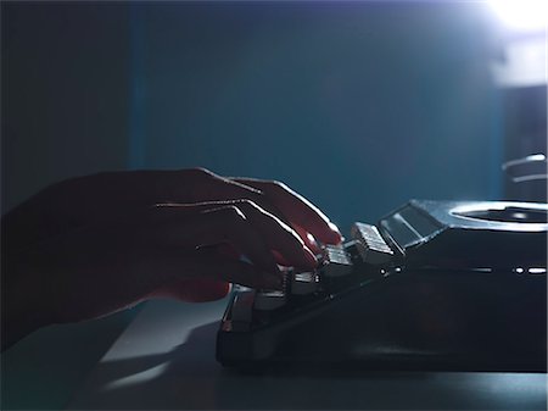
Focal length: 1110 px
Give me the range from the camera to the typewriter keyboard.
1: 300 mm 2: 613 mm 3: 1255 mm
2
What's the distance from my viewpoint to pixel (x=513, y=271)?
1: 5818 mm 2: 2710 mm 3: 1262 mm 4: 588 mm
4
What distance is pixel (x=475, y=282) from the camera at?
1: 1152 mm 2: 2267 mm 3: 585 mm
3
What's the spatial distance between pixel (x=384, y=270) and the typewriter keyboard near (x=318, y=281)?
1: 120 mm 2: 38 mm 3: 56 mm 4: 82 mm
2
